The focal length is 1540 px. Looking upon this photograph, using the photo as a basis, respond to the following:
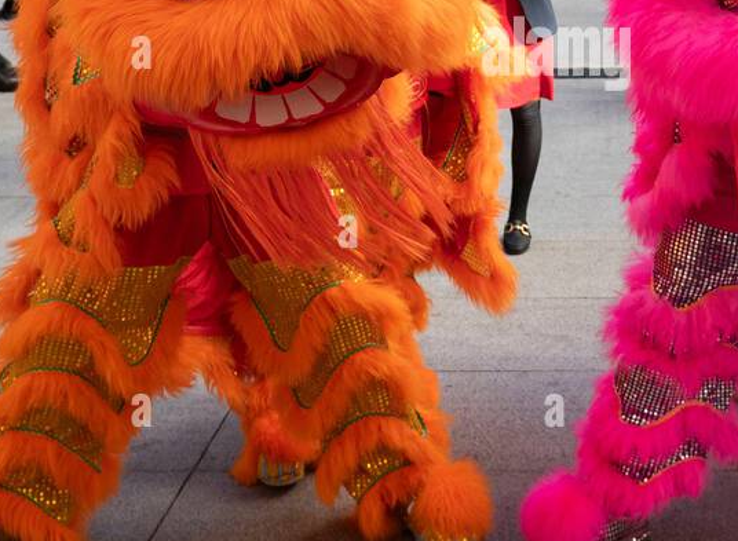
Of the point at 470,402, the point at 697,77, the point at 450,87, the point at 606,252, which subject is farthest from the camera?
the point at 606,252

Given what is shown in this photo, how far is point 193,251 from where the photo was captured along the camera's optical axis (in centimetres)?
310

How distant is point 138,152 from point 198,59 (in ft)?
1.26

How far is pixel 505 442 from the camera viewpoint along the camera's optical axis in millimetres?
3621

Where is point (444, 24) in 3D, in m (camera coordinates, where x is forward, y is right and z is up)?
(2.76, 0.13, 0.44)

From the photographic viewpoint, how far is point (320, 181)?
3009 mm

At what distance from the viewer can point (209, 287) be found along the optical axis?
324 centimetres

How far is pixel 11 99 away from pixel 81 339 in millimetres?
5257

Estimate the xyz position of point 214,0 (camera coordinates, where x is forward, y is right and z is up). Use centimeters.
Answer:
(268, -27, 47)

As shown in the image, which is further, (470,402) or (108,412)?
(470,402)

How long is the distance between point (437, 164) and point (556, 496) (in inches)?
29.6

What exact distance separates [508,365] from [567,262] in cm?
95

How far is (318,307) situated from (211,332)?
32 centimetres

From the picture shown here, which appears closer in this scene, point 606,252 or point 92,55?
point 92,55

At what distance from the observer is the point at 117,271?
3.03m

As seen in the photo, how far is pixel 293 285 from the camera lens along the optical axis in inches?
122

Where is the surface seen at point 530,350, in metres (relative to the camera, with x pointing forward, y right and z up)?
(4.19, 0.44, -0.22)

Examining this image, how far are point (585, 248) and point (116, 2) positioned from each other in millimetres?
2664

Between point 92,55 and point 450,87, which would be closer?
point 92,55

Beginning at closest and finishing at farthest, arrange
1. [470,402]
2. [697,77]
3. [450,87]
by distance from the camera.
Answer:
[697,77]
[450,87]
[470,402]

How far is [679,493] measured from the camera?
2.98m

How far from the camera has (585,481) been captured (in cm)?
302

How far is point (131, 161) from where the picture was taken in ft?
9.67
